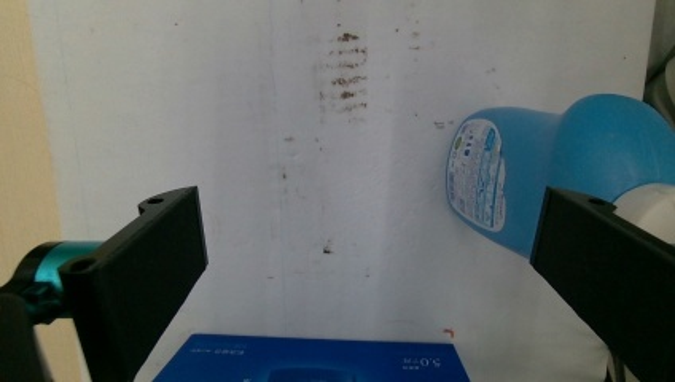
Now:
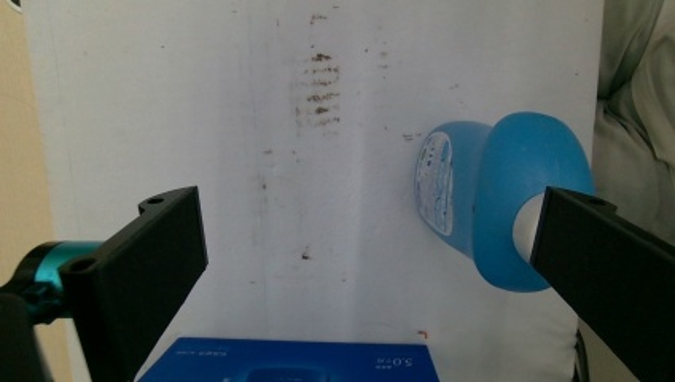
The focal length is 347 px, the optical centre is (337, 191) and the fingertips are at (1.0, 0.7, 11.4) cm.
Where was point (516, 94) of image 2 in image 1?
[558, 79]
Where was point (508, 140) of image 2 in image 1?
[589, 126]
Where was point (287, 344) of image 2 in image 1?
[307, 342]
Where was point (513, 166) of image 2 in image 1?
[598, 155]
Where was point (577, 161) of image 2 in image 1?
[674, 150]
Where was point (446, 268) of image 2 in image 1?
[477, 264]
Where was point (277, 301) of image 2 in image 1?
[297, 297]
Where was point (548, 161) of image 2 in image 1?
[642, 150]
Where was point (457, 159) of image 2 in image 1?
[510, 148]
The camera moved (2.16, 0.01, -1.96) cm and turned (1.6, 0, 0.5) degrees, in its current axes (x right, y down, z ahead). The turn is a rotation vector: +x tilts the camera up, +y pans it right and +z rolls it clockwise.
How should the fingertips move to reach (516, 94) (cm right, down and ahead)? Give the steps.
Match in image 1: (558, 79)
Lens distortion: small
Without the rotation = (558, 79) rotated by (-1.6, 0, -0.5) degrees = (555, 88)
Shift in x = 555 - 516 = 39 px
Pixels from centre = 555 - 337 = 218 px
Depth = (focal length * move right - pixels from centre * move ahead) / shift = (347 * 2.16 - 218 * (-1.96)) / 39 = (749.52 - (-427.28)) / 39 = 1176.8 / 39 = 30.2 cm
Right of the camera: about 15.7 cm
Down from the camera: about -8.5 cm
Offset = (right, down, depth) - fingertips = (15.7, -8.5, 30.2) - (1.0, 0.7, 11.4) = (14.7, -9.2, 18.8) cm
Between the fingers? no
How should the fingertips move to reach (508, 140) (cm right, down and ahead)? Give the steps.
Match in image 1: (589, 126)
Lens distortion: small
Without the rotation = (589, 126) rotated by (-1.6, 0, -0.5) degrees = (587, 134)
Shift in x = 587 - 508 = 79 px
Pixels from centre = 587 - 337 = 250 px
Depth = (focal length * move right - pixels from centre * move ahead) / shift = (347 * 2.16 - 250 * (-1.96)) / 79 = (749.52 - (-490)) / 79 = 1239.52 / 79 = 15.7 cm
Right of the camera = (x - centre x) * depth / focal length = (508 - 337) * 15.7 / 347 = 7.7 cm
Down from the camera = (y - centre y) * depth / focal length = (140 - 191) * 15.7 / 347 = -2.3 cm
Offset = (right, down, depth) - fingertips = (7.7, -2.3, 15.7) - (1.0, 0.7, 11.4) = (6.7, -3.0, 4.3) cm
Between the fingers? no
